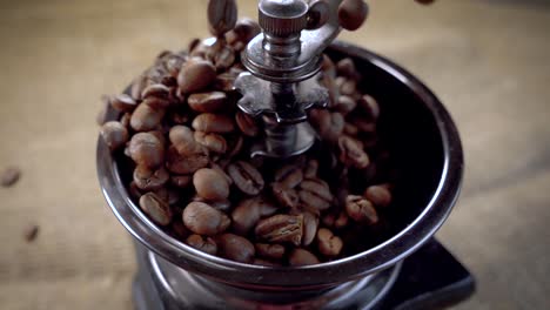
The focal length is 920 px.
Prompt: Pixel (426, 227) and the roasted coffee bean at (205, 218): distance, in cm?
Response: 5.2cm

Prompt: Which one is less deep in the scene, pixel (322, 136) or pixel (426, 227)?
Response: pixel (426, 227)

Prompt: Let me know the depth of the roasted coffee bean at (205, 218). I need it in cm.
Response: 21.8cm

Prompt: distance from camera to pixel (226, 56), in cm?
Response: 24.5cm

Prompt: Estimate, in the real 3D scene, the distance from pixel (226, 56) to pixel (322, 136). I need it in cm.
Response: 3.3cm

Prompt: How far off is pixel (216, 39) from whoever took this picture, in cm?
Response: 24.7cm

